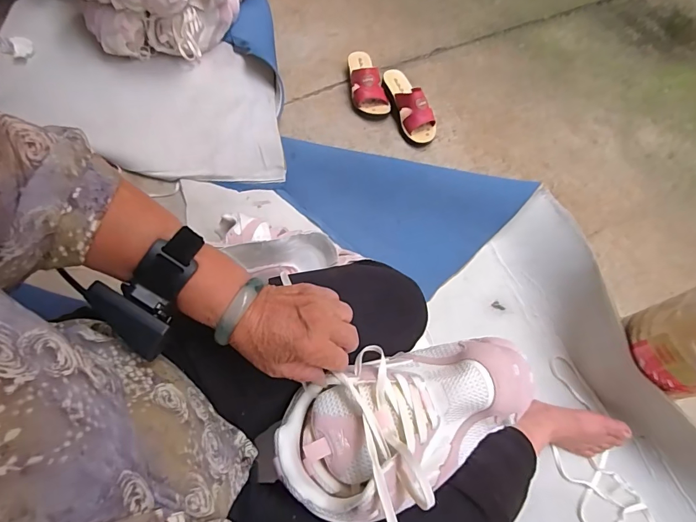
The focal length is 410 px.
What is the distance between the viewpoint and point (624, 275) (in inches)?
34.94

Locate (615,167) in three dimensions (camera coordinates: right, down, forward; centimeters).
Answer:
(64.6, -22.6, 102.3)

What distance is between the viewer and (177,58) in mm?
1080

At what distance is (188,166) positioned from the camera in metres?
0.926

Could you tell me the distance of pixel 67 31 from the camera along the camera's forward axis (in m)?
1.100

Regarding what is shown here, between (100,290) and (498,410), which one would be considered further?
(498,410)

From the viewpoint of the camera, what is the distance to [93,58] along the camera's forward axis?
3.607 ft

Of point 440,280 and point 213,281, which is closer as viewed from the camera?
point 213,281

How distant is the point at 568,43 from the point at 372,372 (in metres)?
1.295

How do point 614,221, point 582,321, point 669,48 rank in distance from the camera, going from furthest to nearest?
point 669,48
point 614,221
point 582,321

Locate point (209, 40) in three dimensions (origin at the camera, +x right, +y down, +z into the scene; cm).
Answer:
(-37.4, -59.2, 106.8)

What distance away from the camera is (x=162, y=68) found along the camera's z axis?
1090 millimetres

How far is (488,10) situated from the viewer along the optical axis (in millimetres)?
1275

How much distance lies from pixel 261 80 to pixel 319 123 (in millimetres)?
185

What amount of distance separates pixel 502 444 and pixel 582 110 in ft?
3.113

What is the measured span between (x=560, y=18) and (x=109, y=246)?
148.4cm

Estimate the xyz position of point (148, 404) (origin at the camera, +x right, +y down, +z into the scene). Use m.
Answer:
(-0.148, 0.106, 0.291)

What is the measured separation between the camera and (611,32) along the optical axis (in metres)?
1.274

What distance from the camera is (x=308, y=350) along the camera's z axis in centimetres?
31.6

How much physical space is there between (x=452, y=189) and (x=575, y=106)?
1.644ft

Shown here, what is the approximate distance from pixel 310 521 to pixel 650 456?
2.157 ft

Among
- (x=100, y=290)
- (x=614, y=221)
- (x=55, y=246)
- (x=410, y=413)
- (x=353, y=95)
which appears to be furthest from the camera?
(x=353, y=95)

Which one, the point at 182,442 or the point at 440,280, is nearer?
the point at 182,442
